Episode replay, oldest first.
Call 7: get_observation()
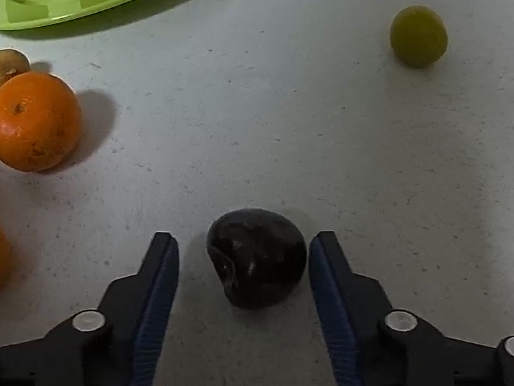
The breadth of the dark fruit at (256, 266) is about 1.1 in.
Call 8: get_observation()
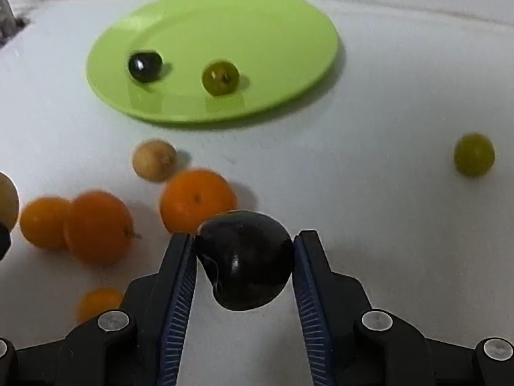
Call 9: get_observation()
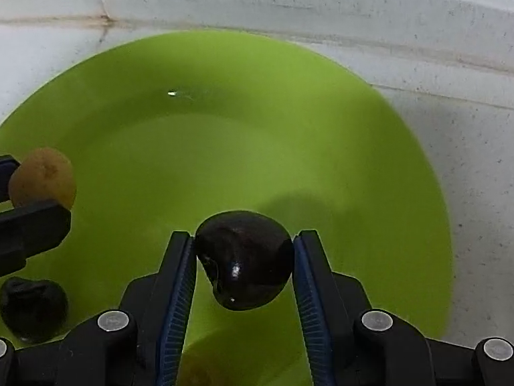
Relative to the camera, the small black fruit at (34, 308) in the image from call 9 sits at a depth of 5.0 in.
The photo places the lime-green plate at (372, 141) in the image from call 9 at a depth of 6.7 in.
